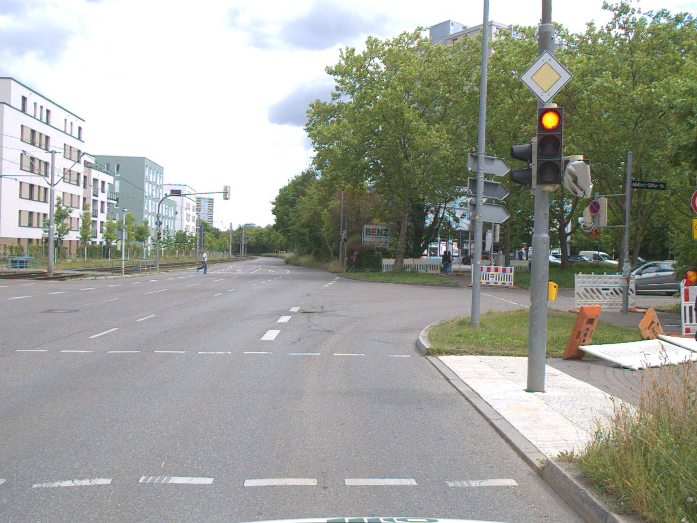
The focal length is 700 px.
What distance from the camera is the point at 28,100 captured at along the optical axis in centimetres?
7547

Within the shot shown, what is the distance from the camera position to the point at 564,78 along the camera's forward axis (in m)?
7.77

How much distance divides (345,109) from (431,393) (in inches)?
1478

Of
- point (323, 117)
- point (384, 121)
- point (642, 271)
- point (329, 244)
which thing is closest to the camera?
point (642, 271)

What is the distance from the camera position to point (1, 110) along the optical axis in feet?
229

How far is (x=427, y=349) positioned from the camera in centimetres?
1112

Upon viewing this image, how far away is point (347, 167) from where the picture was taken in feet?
154

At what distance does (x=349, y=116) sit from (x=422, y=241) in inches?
492

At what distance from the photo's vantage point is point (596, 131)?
33.9 meters

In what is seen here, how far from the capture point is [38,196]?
3129 inches

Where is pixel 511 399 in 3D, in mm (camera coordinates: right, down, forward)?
(1733, 1388, 7483)

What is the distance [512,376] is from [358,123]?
3557cm

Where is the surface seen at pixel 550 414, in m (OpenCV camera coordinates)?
(1.98, 1.43, 6.90)

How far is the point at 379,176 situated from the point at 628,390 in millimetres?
47033

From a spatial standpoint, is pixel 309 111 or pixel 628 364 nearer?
pixel 628 364

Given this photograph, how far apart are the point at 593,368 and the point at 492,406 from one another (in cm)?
343

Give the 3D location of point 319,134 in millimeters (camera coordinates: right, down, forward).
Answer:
(-1678, -7076, 41033)

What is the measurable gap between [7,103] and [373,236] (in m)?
42.4

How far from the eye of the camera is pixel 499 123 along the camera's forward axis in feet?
130

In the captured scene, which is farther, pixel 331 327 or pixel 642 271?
pixel 642 271

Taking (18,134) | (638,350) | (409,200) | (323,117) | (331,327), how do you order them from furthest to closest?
(18,134) → (409,200) → (323,117) → (331,327) → (638,350)

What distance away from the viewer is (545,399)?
24.8 ft

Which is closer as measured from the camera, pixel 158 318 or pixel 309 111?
pixel 158 318
